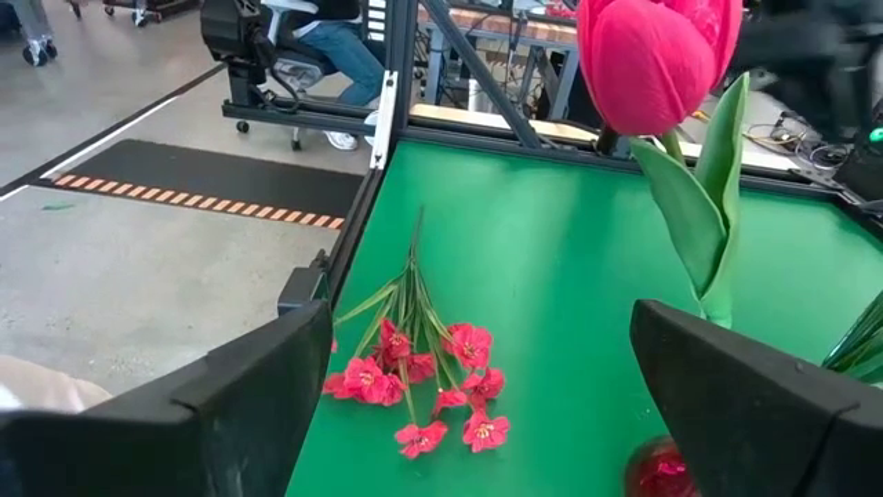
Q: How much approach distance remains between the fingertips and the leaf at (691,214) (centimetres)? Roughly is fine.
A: 6 centimetres in the pointing direction.
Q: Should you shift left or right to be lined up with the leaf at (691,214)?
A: Right, no doubt.
